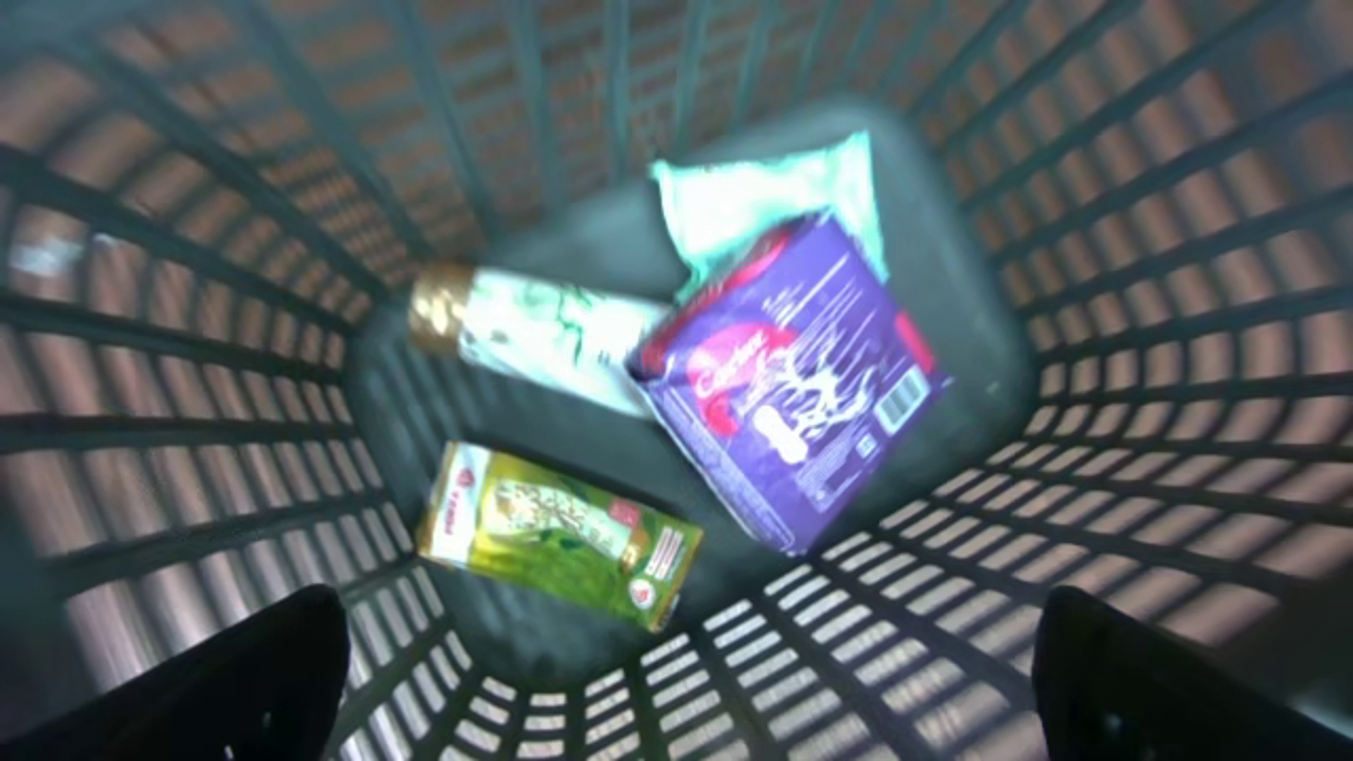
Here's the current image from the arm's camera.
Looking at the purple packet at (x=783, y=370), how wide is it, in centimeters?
12.3 centimeters.
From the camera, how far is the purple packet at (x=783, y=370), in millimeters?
311 millimeters.
